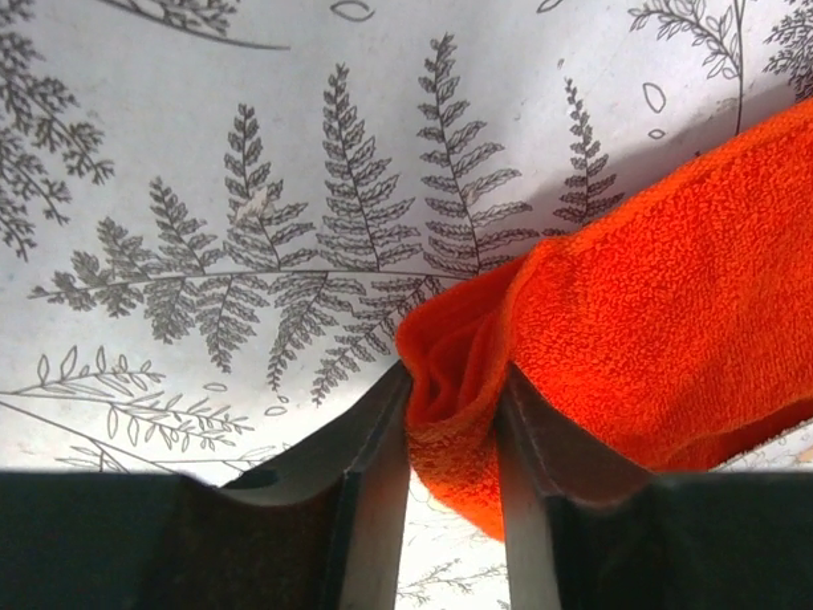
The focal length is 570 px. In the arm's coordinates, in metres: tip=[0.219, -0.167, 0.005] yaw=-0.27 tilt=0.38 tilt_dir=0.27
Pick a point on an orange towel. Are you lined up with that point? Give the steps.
Orange towel: pixel (720, 292)
Where the gripper would land: (454, 372)
Offset right in the image ≈ 0.076 m
Offset up in the image ≈ 0.012 m
Image right, in the arm's axes = (cos(yaw), sin(yaw)) = (cos(-0.27), sin(-0.27)) = (0.964, -0.267)
Image up, in the arm's axes = (-sin(yaw), cos(yaw)) = (0.267, 0.964)
Move = offset right × image right + offset up × image up = 0.076 × (0.964, -0.267) + 0.012 × (0.267, 0.964) = (0.076, -0.009) m
Target = tip + move = (0.219, -0.167) + (0.076, -0.009) = (0.295, -0.176) m
Distance to move = √(0.076² + (-0.009)²) = 0.077 m
Lined up (within 0.02 m)? 0.077 ≥ 0.02, so no
